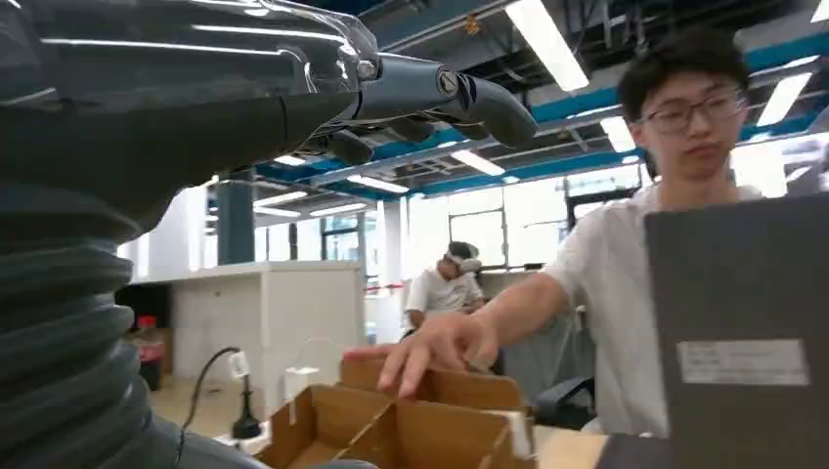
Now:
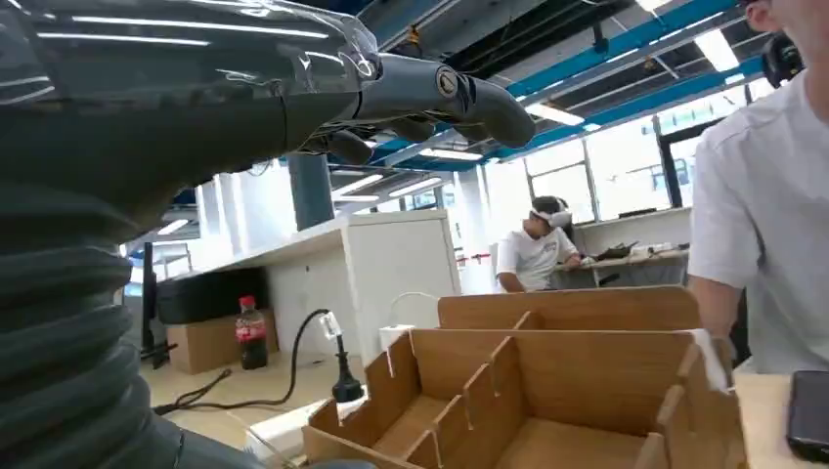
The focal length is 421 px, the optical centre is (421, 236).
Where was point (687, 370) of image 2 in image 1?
[499, 444]
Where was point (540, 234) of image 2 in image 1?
[451, 277]
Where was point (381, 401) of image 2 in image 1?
[281, 445]
